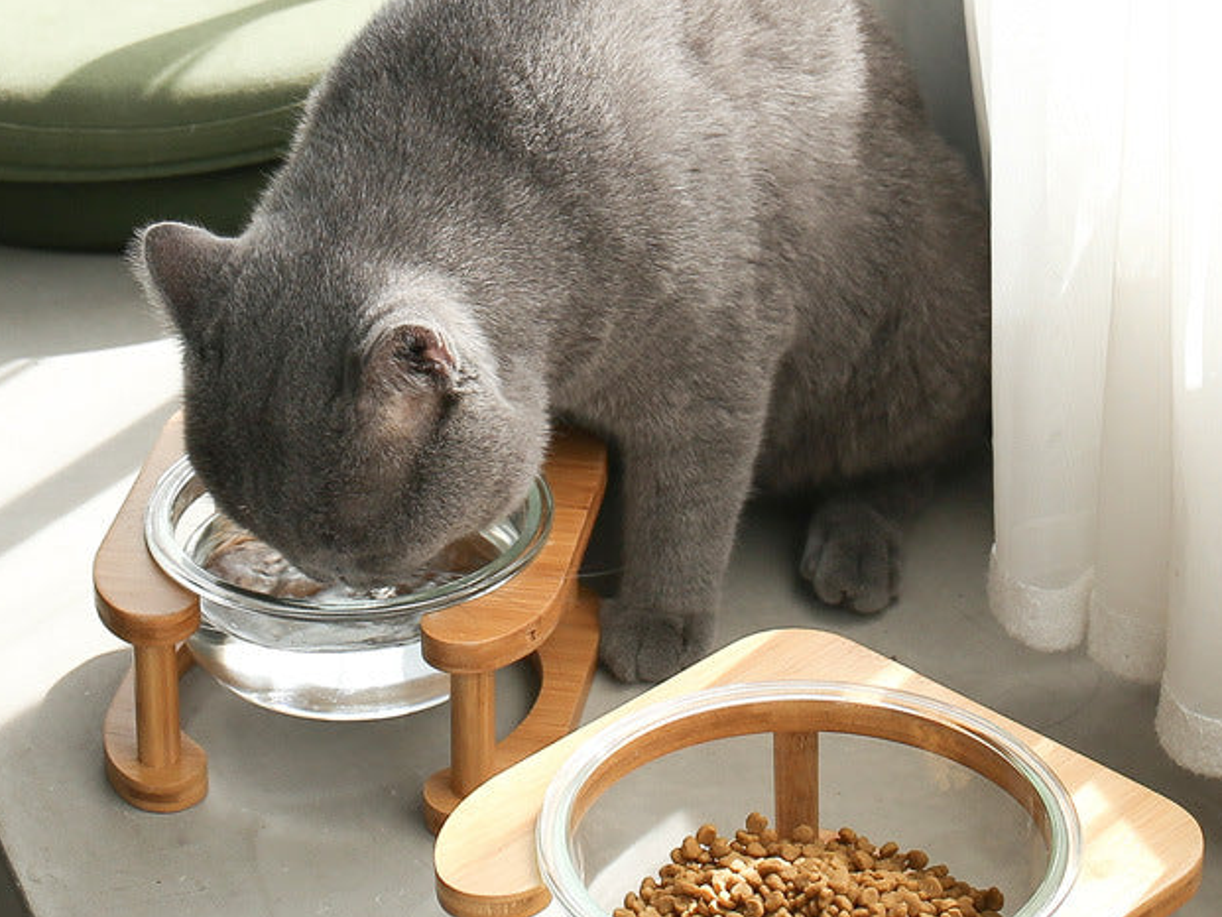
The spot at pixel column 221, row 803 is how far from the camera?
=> about 91.4cm
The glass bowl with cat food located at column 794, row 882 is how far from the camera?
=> about 78.9cm
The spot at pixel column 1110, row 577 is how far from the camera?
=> about 92.7cm
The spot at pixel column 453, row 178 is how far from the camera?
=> about 86.7cm
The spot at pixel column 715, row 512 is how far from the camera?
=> about 95.0cm
